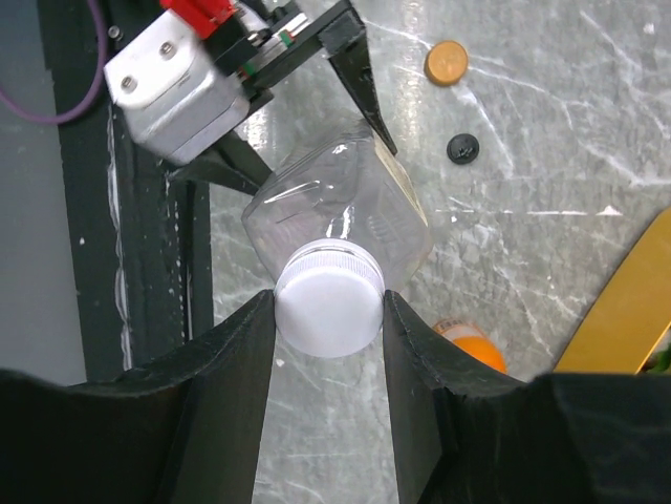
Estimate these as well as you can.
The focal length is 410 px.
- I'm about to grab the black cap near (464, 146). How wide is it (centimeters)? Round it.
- 3 cm
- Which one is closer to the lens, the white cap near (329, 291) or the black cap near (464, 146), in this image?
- the white cap
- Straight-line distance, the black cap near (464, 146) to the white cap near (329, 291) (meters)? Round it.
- 0.31 m
